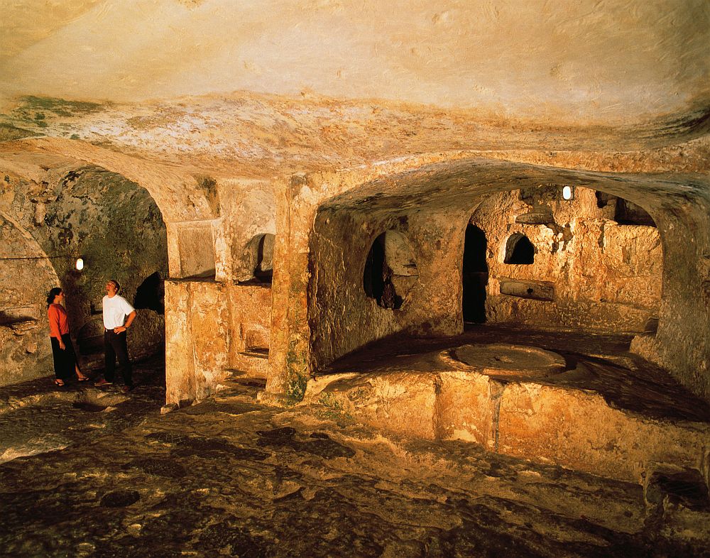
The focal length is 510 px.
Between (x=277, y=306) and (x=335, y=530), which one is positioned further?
(x=277, y=306)

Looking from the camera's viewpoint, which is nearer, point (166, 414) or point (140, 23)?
point (140, 23)

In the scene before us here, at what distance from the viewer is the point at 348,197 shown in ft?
14.2

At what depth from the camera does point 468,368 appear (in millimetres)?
3893

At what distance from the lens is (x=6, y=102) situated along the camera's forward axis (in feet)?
9.43

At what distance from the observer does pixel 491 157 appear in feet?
11.5

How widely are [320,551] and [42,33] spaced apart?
2.61m

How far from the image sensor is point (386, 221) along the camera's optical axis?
575cm

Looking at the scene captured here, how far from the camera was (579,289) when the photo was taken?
7.18 metres

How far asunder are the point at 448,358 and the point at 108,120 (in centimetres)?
306

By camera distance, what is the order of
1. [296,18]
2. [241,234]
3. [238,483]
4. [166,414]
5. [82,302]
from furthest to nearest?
[82,302] → [241,234] → [166,414] → [238,483] → [296,18]

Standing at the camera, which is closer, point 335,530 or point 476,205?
point 335,530

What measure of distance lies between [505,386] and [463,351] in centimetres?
94

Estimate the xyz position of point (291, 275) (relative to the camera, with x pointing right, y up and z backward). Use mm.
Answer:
(-560, 34, -4461)

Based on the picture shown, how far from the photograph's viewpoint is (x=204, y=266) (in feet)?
20.0

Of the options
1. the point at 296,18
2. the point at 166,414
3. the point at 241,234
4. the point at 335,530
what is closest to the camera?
the point at 296,18

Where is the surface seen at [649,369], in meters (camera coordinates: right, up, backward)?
(2.44, -0.75, -4.19)

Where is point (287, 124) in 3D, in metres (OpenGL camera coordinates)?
(-0.42, 0.96, -3.15)

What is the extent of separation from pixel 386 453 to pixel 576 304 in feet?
15.3

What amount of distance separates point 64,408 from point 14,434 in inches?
34.0

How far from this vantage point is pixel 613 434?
321cm

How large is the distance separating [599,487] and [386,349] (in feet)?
8.79

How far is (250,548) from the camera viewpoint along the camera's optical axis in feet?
8.39
